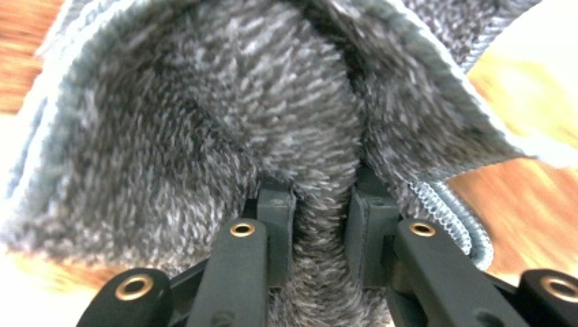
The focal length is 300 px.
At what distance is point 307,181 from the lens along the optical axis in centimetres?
8.4

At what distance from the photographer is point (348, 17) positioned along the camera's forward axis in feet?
0.222

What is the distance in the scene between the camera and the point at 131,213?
8.2 centimetres

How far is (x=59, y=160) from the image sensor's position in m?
0.066

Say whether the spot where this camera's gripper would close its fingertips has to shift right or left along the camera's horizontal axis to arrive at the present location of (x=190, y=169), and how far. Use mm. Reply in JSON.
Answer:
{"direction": "left", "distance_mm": 39}

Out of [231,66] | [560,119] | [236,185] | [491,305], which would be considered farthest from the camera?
[560,119]

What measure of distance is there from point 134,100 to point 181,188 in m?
0.030

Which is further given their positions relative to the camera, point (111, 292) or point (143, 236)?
point (143, 236)

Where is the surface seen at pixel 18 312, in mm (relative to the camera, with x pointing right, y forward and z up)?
(-127, 139, -70)

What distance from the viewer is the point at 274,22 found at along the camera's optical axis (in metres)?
0.070

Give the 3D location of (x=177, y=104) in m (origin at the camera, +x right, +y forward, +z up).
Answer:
(-0.030, 0.081, 0.016)

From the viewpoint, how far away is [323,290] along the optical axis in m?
0.099

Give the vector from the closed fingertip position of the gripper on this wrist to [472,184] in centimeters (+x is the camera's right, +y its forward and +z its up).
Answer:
(10.1, 6.4, -0.4)

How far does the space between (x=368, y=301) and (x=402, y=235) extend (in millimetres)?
49

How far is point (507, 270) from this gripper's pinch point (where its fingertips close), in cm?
13.2

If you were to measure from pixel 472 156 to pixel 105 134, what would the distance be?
92 mm

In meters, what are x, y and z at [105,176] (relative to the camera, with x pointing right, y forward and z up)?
(-0.046, 0.073, -0.003)

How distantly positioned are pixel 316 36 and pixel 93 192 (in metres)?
0.067

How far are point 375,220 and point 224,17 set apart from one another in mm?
62

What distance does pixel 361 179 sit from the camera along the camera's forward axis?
0.288 feet

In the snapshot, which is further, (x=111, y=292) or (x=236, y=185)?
(x=236, y=185)

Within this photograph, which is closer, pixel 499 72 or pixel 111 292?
pixel 111 292

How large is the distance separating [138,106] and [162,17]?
0.88 inches

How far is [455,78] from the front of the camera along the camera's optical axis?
0.221 ft

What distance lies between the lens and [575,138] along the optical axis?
19.7 centimetres

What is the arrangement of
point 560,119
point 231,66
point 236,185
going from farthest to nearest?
point 560,119 → point 236,185 → point 231,66

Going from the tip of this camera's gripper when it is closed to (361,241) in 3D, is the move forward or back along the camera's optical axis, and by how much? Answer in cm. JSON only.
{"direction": "back", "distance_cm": 3.3}
